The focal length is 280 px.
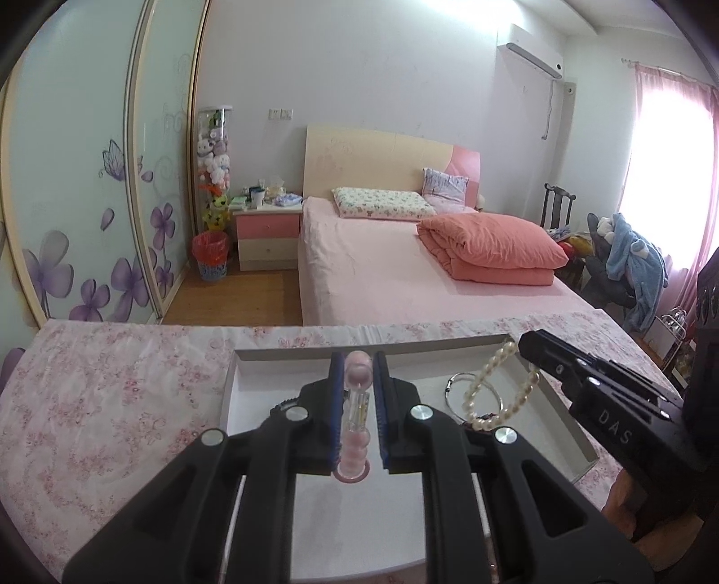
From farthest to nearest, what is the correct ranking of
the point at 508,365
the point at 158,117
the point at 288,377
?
the point at 158,117 > the point at 508,365 > the point at 288,377

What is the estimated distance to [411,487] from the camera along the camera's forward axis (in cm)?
18.1

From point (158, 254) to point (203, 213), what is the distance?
0.568m

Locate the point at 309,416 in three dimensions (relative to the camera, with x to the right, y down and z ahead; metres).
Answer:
(-0.014, 0.036, 0.074)

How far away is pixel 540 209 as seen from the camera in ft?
8.390

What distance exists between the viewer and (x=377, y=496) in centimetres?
17.3

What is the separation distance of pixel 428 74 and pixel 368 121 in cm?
67.8

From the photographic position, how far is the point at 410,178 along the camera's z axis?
2041 millimetres

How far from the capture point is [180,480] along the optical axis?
1.76 inches

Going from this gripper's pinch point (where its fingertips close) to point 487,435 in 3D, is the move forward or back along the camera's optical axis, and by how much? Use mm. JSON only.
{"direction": "back", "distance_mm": 66}

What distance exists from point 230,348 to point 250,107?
1.998 meters

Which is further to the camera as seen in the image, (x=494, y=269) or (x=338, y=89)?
(x=338, y=89)

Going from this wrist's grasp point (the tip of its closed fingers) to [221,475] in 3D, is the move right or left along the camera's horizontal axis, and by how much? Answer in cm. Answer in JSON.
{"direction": "left", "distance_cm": 3.3}

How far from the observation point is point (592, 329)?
0.411 metres

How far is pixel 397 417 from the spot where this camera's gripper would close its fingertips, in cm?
5.6

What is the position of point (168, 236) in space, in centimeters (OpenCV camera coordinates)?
(-120.3, -36.3, 142.6)

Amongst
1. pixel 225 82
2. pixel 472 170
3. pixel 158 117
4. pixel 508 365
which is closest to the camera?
pixel 508 365

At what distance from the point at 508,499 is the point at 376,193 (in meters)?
2.004

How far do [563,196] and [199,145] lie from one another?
3.171 metres

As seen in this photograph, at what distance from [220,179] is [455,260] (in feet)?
5.215

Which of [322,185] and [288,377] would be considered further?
[322,185]

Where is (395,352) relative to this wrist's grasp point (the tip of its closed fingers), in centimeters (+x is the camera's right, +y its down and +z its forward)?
(4.0, 2.8, 15.8)

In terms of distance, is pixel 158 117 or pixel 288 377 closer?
pixel 288 377

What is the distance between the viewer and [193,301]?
1516 mm

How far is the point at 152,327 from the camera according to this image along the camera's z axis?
29.3cm

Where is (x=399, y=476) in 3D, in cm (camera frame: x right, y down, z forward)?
(3.4, 15.1, 19.0)

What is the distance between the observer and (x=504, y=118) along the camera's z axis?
1943 millimetres
